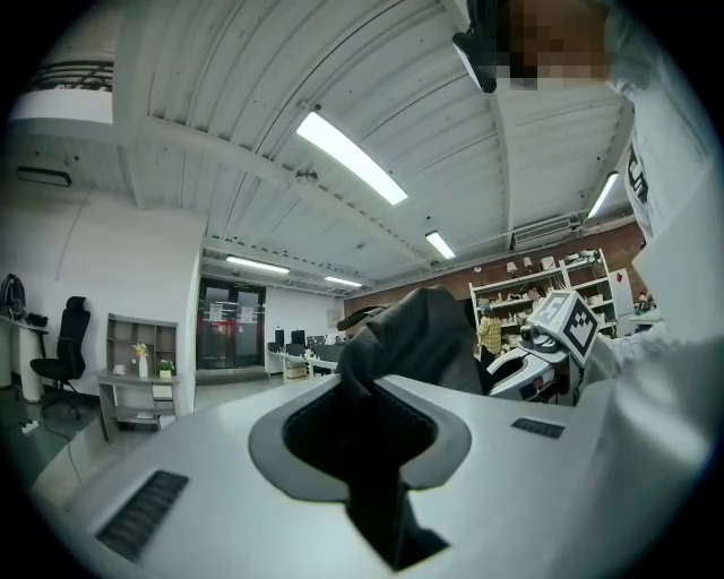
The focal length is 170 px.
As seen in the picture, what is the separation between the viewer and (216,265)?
2.973 meters

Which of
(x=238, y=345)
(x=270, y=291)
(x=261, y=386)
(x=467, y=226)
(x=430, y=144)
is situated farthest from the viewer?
(x=270, y=291)

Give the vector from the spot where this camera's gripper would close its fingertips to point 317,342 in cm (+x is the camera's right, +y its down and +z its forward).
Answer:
(-78.4, 91.5, 296.4)

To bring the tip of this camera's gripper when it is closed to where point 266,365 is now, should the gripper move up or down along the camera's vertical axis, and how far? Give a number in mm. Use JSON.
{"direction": "down", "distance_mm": 2028}

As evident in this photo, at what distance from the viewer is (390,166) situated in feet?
5.197

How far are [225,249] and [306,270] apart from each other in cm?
174.9

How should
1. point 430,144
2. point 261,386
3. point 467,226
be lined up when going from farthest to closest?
point 261,386 > point 467,226 > point 430,144

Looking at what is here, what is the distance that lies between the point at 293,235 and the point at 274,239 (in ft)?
1.228

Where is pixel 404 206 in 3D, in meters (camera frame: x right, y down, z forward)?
(0.648, -1.200, 2.242)

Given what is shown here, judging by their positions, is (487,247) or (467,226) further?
(487,247)

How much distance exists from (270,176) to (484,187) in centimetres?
258.0

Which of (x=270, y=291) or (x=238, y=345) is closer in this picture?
(x=238, y=345)

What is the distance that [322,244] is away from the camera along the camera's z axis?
3.193 meters

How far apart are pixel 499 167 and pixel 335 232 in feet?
8.293

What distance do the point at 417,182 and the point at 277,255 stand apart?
9.563 ft

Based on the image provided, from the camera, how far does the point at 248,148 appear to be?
3.825ft

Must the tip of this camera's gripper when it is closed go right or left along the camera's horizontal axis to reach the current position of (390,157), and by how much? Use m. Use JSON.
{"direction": "right", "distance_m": 0.319}

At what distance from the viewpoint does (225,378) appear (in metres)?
3.201

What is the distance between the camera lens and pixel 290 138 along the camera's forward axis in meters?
1.161

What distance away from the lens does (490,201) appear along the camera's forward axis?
2029mm

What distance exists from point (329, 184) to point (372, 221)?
0.956 m

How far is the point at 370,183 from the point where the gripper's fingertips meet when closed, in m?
1.601

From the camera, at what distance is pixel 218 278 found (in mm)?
3727

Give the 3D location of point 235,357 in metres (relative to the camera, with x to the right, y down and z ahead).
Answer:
(-3.166, 1.743, 3.679)

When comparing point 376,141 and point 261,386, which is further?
point 261,386

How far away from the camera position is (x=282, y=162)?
4.592ft

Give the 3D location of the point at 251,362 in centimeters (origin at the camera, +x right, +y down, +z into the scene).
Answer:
(-287.7, 194.0, 395.6)
